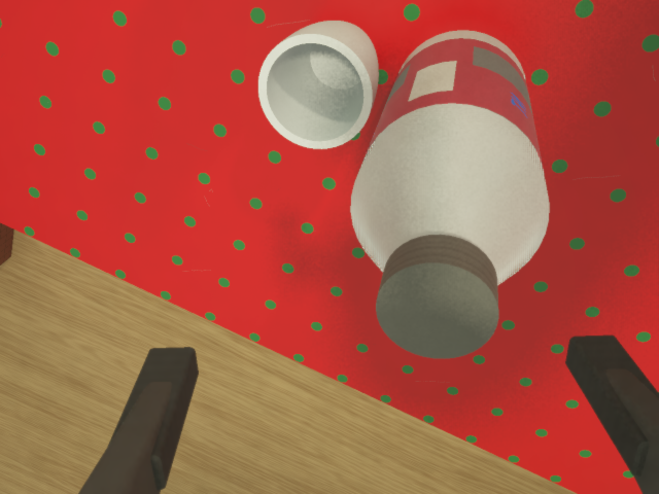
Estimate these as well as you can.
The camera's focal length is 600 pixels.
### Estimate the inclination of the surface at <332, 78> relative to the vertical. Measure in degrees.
90°

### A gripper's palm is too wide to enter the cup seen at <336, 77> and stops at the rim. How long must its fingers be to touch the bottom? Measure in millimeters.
51 mm

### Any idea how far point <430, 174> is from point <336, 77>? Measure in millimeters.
139 mm

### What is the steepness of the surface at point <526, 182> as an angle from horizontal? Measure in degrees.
61°

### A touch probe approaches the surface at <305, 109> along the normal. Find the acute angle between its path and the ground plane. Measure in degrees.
6°

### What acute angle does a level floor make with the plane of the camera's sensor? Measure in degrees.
35°

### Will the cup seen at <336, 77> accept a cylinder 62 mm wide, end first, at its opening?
No

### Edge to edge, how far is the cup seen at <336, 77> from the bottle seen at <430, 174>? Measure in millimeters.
5 mm

